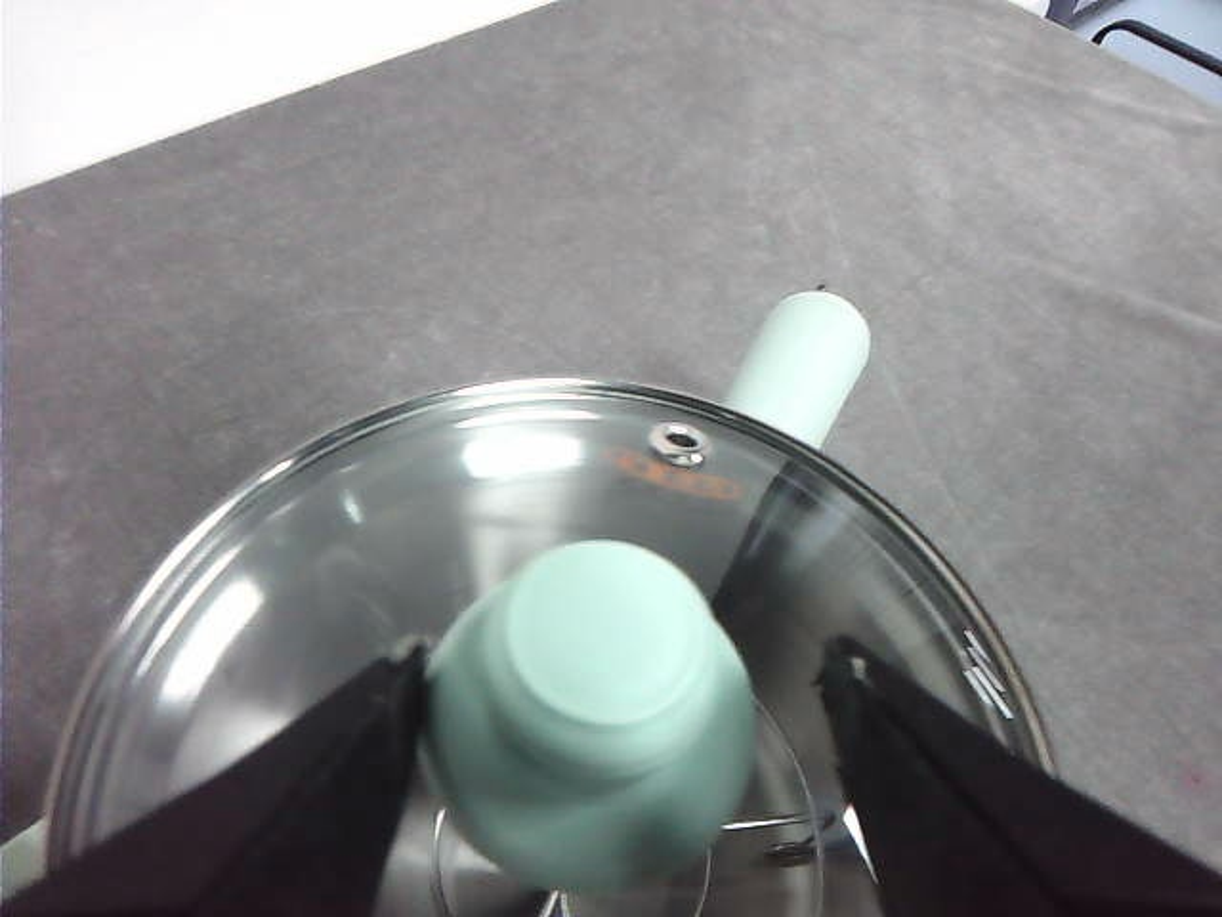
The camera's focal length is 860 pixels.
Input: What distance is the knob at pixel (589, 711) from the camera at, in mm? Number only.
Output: 106
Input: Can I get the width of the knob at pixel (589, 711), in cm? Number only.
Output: 4.5
